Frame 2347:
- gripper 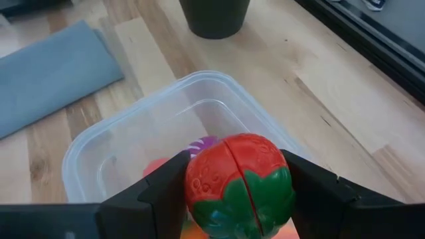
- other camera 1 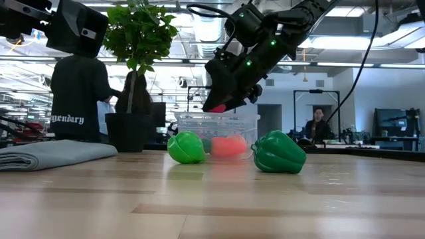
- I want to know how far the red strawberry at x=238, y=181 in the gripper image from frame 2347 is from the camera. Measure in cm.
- 7.4 cm, roughly.
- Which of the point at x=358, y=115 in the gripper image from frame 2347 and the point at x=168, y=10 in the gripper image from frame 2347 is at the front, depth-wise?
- Closer: the point at x=358, y=115 in the gripper image from frame 2347
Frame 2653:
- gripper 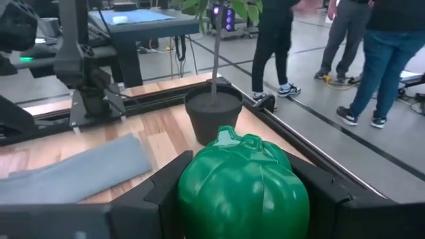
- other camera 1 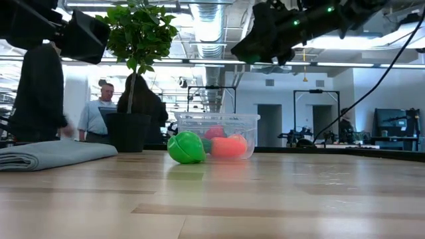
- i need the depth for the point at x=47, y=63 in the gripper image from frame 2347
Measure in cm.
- I'd say 26.0 cm.
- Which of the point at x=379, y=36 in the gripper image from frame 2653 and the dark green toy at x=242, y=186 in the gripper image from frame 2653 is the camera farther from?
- Farther: the point at x=379, y=36 in the gripper image from frame 2653
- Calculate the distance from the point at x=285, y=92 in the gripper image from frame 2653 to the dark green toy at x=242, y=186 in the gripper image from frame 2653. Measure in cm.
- Around 271.3 cm, point to point.
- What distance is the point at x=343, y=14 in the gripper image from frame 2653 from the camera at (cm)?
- I'd estimate 252.2 cm.
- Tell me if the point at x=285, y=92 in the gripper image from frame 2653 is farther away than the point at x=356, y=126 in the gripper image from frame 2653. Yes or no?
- yes
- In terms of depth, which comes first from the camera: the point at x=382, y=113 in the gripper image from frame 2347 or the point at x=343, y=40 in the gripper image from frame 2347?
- The point at x=382, y=113 in the gripper image from frame 2347 is in front.
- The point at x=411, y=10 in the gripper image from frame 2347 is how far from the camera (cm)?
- It's about 33.0 cm away.
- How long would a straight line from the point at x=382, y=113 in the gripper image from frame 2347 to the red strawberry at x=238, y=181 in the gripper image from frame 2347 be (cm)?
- 24.0 cm or so.
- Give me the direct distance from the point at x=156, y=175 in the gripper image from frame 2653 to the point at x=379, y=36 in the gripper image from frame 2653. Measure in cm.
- Close to 211.4 cm.
